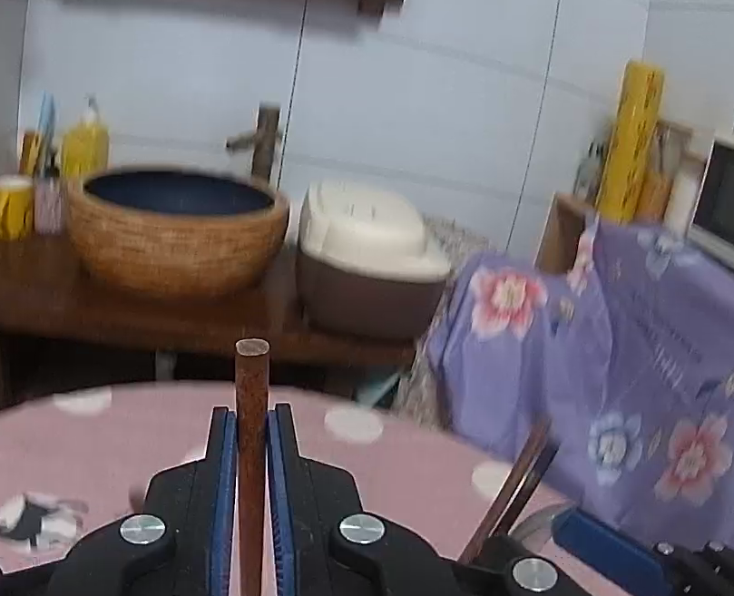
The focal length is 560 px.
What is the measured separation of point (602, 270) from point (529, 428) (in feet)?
1.45

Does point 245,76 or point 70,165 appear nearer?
point 70,165

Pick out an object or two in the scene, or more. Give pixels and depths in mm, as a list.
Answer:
- single brown chopstick (251, 444): 115 mm

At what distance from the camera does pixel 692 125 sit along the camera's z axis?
3.617ft

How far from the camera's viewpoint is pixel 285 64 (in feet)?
3.55

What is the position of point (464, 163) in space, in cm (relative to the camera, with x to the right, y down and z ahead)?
(23.5, -30.9, 127.1)

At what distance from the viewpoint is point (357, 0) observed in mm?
1037

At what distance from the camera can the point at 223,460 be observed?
98 mm

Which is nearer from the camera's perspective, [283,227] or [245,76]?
[283,227]

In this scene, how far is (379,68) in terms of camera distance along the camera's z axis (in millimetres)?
1133

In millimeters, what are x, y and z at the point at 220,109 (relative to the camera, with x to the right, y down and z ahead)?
(-297, -396, 1088)

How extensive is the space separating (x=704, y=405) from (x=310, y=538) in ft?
3.10

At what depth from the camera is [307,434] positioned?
0.61 metres

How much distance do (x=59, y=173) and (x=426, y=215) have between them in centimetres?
81.9

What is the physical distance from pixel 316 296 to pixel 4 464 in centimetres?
49.7

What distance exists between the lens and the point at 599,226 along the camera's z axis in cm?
116.9

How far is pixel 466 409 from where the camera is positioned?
86.4cm

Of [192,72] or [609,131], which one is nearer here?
[192,72]
